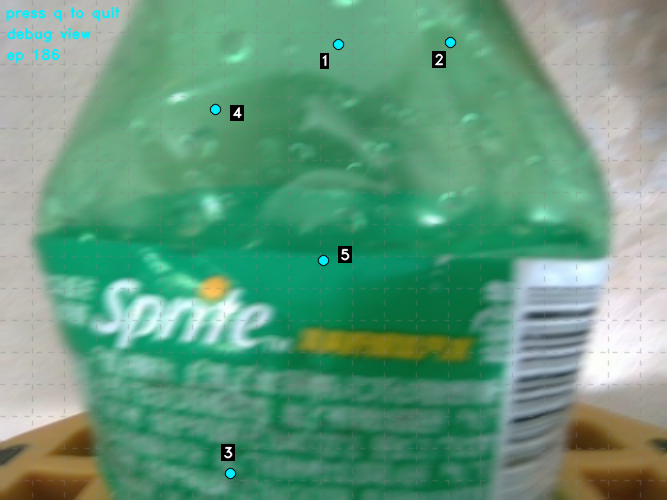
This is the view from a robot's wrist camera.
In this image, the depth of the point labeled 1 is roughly 7.8 cm.
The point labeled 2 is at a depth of 7.9 cm.
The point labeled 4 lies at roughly 8.1 cm from the camera.
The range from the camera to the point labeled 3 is 4.4 cm.
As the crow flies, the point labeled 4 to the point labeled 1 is 2.7 cm.
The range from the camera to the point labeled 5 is 4.2 cm.
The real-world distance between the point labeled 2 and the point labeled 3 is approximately 8.2 cm.
